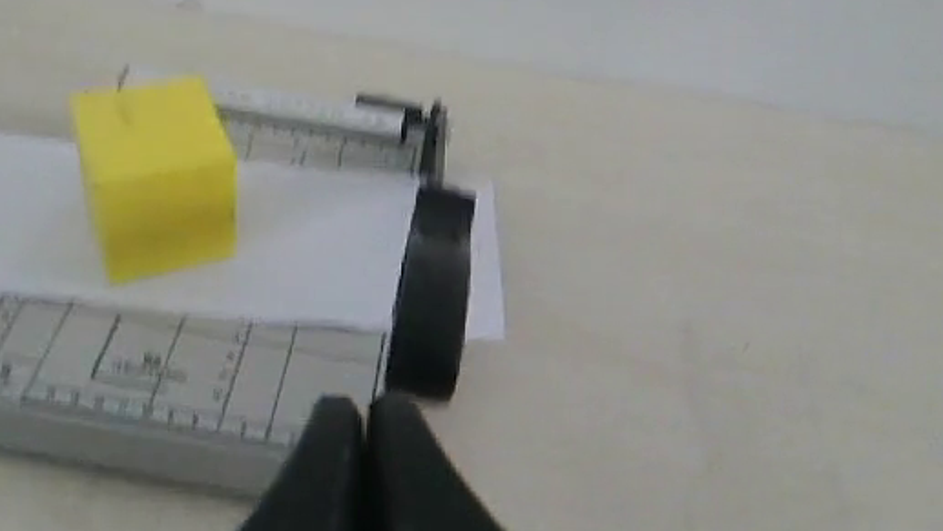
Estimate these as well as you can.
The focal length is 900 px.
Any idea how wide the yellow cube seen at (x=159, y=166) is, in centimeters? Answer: About 6.4 cm across.
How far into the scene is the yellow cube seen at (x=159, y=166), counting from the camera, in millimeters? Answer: 382 mm or so.
